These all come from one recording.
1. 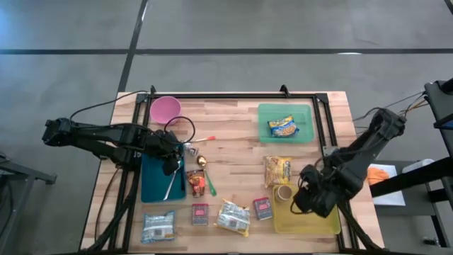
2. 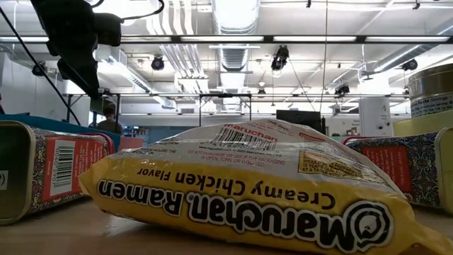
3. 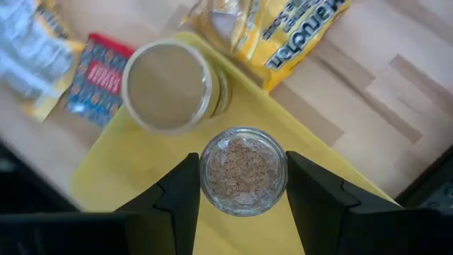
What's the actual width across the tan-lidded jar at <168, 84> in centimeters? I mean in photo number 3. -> About 5.8 cm
